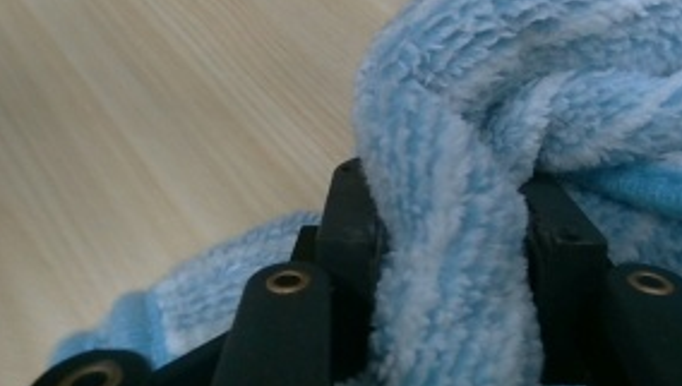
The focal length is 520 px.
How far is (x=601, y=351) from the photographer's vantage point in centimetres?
6.4

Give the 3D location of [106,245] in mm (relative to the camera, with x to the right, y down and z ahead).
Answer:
(-60, 13, 141)

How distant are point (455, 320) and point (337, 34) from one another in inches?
4.45

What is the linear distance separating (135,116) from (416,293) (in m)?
0.12

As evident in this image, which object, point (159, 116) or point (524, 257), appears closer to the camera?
point (524, 257)

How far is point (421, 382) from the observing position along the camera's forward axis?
68 mm

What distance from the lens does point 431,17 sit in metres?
0.08

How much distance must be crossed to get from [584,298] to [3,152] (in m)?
0.16

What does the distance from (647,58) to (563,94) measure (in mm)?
14

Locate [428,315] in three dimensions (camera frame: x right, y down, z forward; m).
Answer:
(0.012, 0.016, 0.070)

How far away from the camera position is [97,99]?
165mm

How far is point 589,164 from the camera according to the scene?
0.08 meters

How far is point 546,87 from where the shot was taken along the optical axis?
0.08 metres

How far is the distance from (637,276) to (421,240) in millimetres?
30

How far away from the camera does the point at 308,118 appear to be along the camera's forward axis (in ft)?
0.48

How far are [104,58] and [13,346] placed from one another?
8.9 centimetres

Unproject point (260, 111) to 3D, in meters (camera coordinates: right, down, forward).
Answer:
(-0.023, -0.024, 0.151)

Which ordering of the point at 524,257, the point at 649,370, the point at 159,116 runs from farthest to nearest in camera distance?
the point at 159,116
the point at 524,257
the point at 649,370

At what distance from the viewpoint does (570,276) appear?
0.227 feet

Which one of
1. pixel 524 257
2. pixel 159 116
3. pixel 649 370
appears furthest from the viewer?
pixel 159 116

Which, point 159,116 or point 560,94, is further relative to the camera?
point 159,116

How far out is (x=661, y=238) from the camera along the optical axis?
0.08m

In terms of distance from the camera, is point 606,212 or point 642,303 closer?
point 642,303
